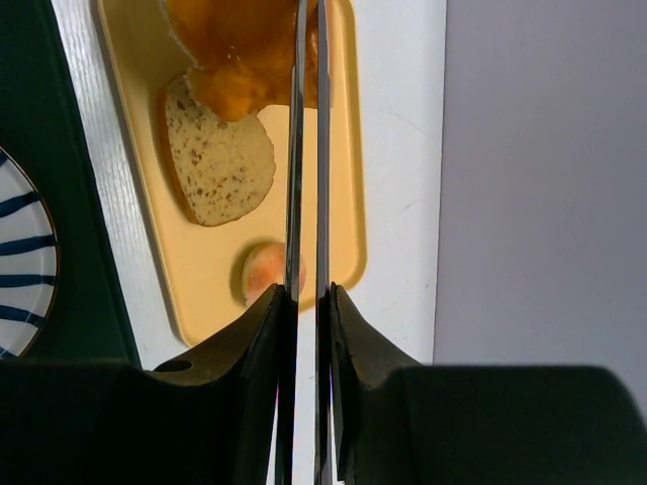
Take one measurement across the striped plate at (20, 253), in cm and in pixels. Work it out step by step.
True size: about 10.9 cm
Opposite edges: (28, 178), (28, 348)
Apparent size = 348 - 178 = 170 px
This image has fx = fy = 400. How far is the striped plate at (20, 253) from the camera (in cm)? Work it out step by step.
Depth = focal length * true size / apparent size = 400 * 10.9 / 170 = 25.6 cm
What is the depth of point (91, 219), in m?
0.260
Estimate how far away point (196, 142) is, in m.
0.289
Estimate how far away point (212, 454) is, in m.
0.065
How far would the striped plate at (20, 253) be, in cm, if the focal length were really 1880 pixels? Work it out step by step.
Depth = focal length * true size / apparent size = 1880 * 10.9 / 170 = 120.5 cm
